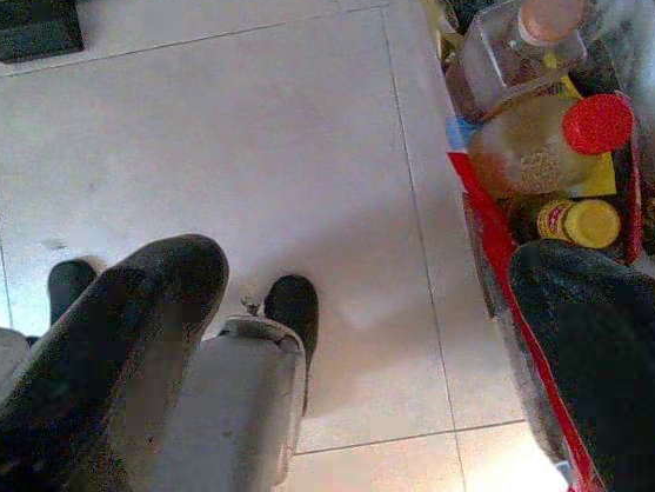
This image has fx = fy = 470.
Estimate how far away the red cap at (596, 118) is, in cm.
31.3
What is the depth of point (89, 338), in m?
0.062
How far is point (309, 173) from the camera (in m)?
0.644
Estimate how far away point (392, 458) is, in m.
0.641
